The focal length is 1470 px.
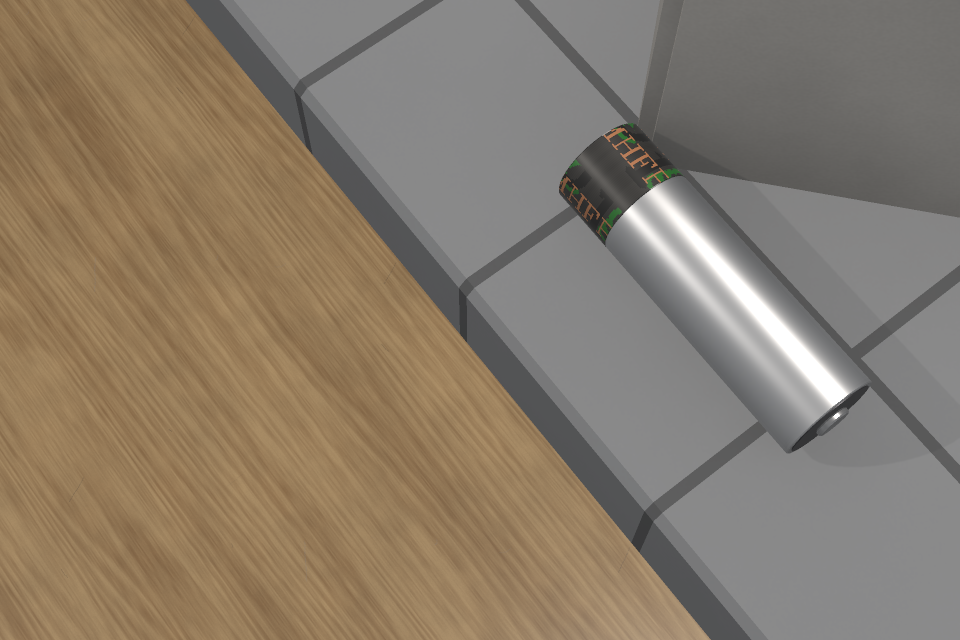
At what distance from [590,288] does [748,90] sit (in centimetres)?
5.2

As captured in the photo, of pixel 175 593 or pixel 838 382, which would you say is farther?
pixel 175 593

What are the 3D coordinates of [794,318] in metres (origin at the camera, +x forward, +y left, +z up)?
(0.277, -0.059, 0.000)

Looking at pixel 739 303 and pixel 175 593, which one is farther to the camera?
pixel 175 593

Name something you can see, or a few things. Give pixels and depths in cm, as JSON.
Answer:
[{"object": "battery", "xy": [713, 287], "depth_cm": 27.9}]

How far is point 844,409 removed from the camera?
0.277 metres

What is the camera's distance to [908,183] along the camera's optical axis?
0.299 metres

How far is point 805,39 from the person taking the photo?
260mm

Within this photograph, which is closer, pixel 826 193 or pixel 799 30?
pixel 799 30

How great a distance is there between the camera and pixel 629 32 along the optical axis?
0.324 m

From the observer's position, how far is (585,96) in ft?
1.043

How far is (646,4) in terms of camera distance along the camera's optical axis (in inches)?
12.87

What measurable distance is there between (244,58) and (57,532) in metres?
0.733

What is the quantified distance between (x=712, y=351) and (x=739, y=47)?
57 mm

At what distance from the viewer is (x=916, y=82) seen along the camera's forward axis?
266 mm

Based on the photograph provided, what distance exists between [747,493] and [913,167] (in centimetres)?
7.3

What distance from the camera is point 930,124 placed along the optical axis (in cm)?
27.7

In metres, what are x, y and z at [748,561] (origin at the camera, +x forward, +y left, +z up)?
(0.280, -0.051, -0.046)
